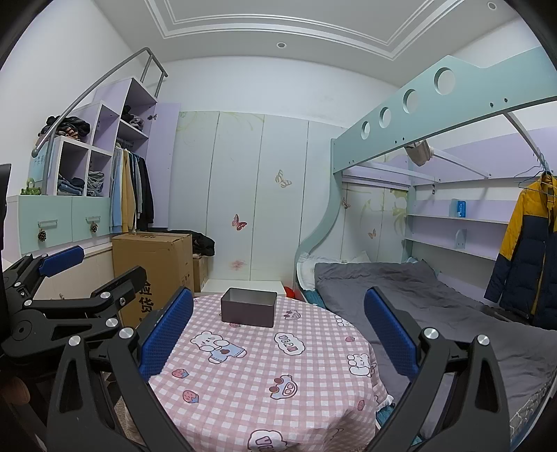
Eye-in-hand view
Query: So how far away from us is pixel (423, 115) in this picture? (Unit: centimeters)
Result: 63.8 cm.
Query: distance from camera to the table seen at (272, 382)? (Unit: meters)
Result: 0.312 m.
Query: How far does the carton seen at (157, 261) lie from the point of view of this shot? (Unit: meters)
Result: 1.005 m.
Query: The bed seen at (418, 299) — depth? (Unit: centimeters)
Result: 105.8 cm.
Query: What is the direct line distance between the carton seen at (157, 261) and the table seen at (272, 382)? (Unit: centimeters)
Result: 93.9 cm.
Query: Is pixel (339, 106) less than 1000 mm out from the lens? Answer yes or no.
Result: No.
